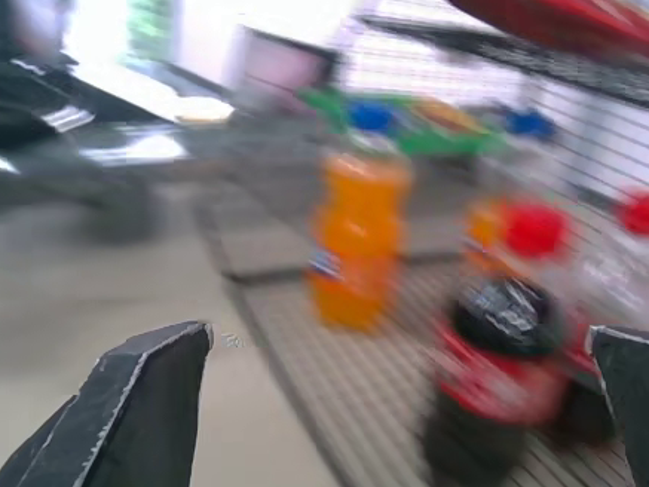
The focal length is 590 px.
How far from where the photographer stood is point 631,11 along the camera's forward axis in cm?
33.0

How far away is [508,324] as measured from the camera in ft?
0.854

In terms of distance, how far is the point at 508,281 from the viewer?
268mm

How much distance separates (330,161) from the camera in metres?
0.390

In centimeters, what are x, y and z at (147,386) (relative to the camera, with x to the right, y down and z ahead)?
(-2.3, 1.8, 7.5)

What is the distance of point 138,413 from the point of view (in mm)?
71

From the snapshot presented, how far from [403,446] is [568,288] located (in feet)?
0.465

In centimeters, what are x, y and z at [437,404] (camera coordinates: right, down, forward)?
(5.8, 8.3, 29.5)

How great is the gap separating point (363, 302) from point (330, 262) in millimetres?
36

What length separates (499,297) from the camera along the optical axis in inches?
10.50

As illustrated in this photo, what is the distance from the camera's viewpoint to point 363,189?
0.381 metres

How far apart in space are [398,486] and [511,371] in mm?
101

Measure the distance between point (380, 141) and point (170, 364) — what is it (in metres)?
0.308

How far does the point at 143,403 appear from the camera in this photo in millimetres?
73

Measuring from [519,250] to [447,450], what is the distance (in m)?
0.116

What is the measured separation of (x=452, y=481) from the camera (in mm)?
305

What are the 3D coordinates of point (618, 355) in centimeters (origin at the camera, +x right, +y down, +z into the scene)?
(4.8, 1.8, 9.1)
